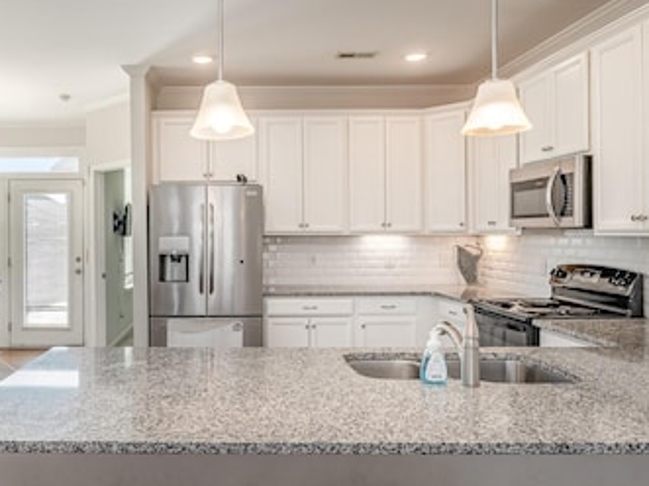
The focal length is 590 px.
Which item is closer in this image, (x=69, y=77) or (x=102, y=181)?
(x=69, y=77)

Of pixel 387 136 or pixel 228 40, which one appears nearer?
pixel 228 40

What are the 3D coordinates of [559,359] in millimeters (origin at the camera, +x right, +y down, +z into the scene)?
(769, 391, 2157)

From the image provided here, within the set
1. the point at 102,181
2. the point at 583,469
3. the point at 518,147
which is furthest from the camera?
the point at 102,181

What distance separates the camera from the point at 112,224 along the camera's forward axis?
609 centimetres

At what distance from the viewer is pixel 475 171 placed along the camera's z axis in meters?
4.60

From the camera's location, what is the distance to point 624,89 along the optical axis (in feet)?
9.67

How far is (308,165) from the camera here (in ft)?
15.5

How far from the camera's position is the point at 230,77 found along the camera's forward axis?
4.70 meters

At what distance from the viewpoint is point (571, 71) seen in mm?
3344

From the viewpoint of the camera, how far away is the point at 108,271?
5872mm

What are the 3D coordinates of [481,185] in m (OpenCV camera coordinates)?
(1.09, -0.42, 4.50)

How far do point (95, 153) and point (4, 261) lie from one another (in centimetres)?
180

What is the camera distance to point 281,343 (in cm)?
438

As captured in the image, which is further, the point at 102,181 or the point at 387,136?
the point at 102,181

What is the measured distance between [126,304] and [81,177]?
1.57 meters

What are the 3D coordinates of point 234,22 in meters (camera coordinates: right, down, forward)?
(-0.56, -1.34, 3.50)

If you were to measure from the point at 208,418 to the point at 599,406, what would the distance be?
961 mm

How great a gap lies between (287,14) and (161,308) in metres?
2.19

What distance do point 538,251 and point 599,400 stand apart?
9.04 ft

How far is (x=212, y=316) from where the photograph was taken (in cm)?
424

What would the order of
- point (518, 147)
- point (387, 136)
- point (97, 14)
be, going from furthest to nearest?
point (387, 136)
point (518, 147)
point (97, 14)

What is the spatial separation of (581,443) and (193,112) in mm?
3879
